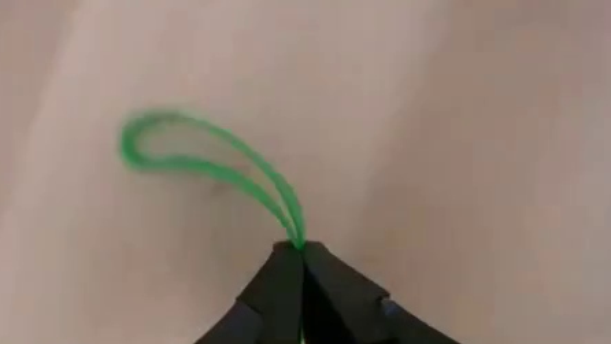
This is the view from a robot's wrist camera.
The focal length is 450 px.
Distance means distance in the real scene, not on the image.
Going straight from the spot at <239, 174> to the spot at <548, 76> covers 8.7 cm.
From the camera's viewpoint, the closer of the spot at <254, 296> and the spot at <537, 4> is the spot at <254, 296>.
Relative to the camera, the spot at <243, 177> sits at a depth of 11.5 cm.
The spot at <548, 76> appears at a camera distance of 12.6 cm.
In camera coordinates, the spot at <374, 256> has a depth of 12.0 cm.
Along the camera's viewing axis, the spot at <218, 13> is 11.5 cm out.
